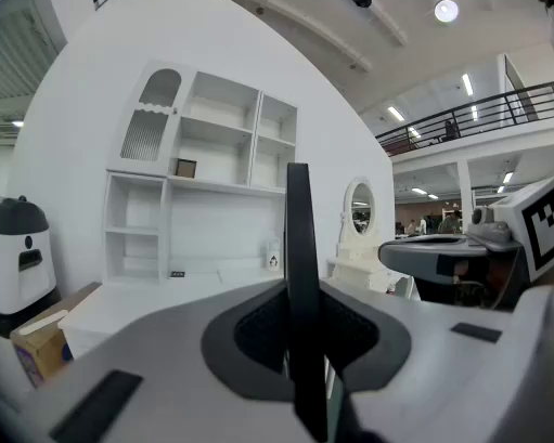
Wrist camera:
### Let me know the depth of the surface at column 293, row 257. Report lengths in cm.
Somewhere near 10 cm.

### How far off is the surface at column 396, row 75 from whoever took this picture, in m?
The surface at column 396, row 75 sits about 2.73 m away.

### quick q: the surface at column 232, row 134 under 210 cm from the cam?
Yes

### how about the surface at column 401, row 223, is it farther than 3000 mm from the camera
Yes

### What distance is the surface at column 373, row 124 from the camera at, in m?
Roughly 4.73 m.

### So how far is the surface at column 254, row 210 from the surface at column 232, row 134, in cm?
They're about 51 cm apart.

